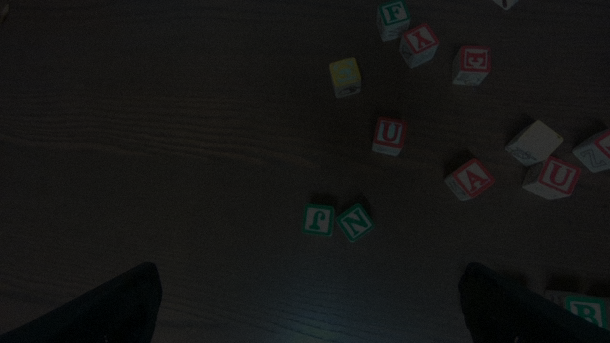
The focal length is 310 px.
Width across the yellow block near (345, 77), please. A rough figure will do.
about 31 millimetres
